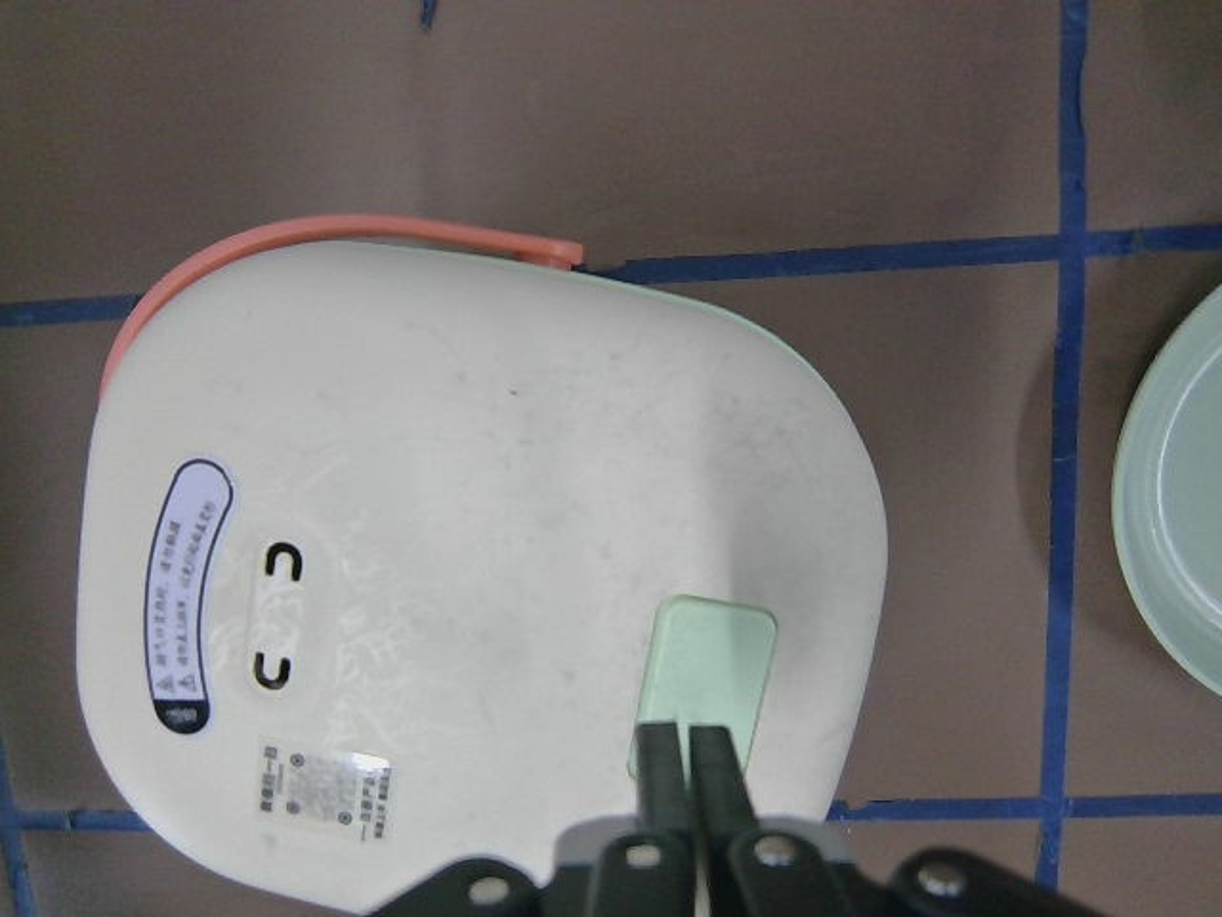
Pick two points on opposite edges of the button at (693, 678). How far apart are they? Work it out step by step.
True size ≈ 2.6 cm
Edge pixels: (646, 669), (764, 693)
Size in the image = √((764 - 646)² + (693 - 669)²) = 120 px
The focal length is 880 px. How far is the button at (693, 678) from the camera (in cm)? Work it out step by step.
Distance = focal length × true size / size in the image = 880 × 2.6 / 120 = 19.1 cm
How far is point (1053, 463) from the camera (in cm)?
36.0
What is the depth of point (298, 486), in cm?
18.9
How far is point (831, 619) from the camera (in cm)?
19.0
